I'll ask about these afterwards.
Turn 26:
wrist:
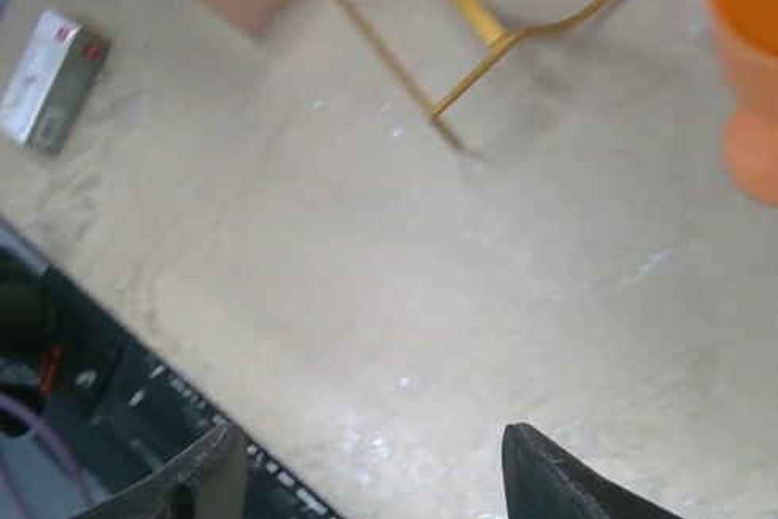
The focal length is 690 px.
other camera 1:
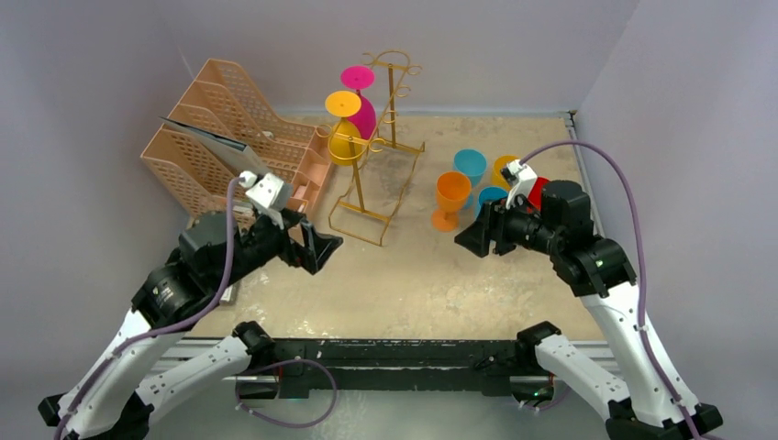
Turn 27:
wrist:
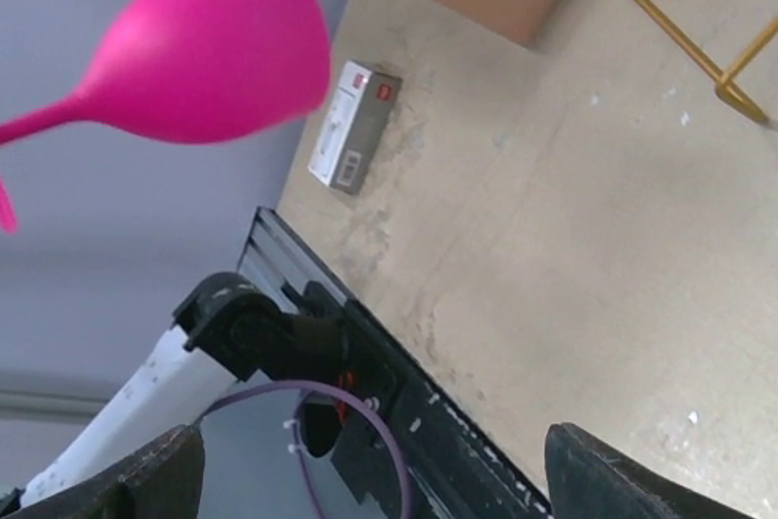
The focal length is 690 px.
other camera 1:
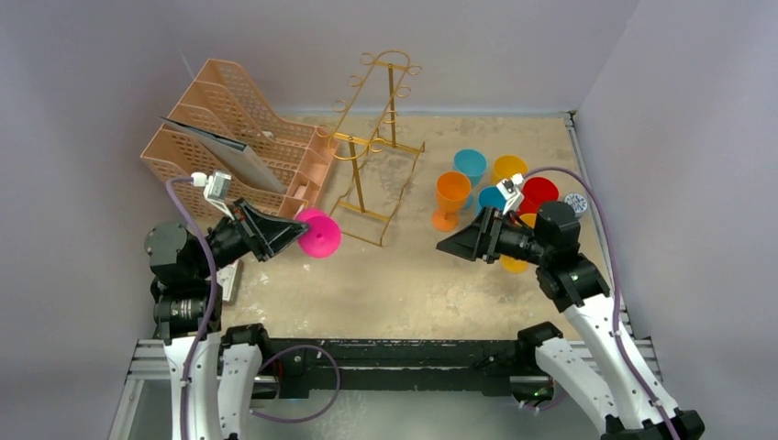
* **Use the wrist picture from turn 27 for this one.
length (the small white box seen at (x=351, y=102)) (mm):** 110
